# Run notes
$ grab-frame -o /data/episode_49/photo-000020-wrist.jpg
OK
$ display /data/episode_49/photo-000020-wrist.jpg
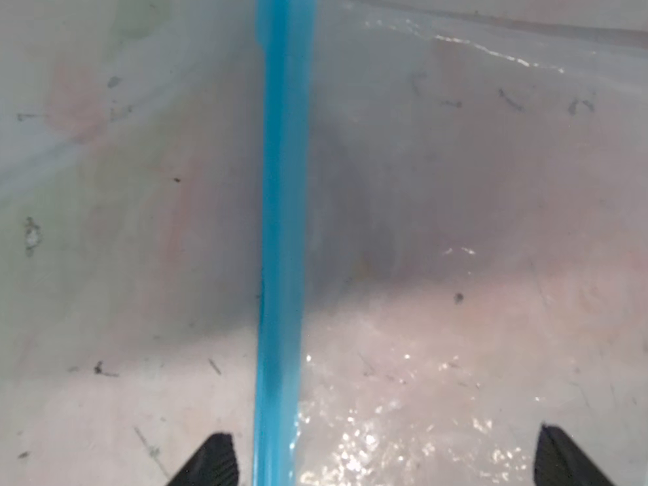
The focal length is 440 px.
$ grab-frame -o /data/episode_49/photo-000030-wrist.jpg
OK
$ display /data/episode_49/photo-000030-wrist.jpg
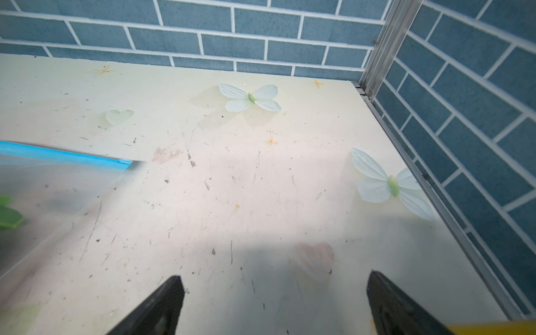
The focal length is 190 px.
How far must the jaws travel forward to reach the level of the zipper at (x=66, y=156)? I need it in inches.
5.3
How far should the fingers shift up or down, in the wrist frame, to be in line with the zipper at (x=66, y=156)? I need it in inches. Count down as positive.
-0.5
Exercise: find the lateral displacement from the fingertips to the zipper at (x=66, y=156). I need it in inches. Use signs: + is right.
-8.7
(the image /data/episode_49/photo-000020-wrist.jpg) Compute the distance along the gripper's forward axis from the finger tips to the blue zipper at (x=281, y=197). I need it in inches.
2.0
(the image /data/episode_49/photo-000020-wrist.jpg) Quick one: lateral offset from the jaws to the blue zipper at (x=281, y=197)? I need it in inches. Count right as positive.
-1.0
